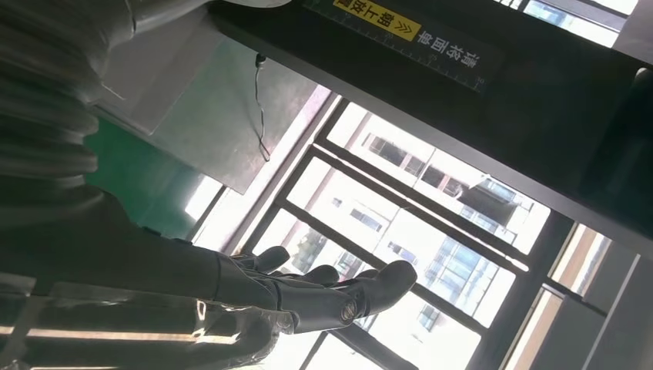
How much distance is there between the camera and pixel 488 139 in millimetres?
307

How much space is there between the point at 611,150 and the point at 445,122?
143 millimetres

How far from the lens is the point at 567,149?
294 mm

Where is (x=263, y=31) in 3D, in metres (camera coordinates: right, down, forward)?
(-0.069, -0.176, 0.368)

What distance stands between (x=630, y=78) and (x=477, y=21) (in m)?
0.145

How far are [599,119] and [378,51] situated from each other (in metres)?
0.213

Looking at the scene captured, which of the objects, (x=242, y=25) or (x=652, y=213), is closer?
(x=652, y=213)

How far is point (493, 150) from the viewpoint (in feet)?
0.998

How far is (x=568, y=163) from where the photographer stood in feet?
0.956

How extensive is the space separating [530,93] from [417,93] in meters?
0.103

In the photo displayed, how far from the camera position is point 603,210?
11.02 inches

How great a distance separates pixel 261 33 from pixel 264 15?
0.075 feet

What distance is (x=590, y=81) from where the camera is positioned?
11.96 inches

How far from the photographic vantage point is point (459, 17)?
33.8 centimetres

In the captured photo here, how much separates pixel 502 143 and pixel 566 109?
0.216ft

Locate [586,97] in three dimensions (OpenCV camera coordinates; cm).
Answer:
(24.0, -8.4, 30.1)

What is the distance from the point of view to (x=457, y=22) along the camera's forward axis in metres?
0.336

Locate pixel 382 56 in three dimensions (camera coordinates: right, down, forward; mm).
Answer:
(59, -136, 340)

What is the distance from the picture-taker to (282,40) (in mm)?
362
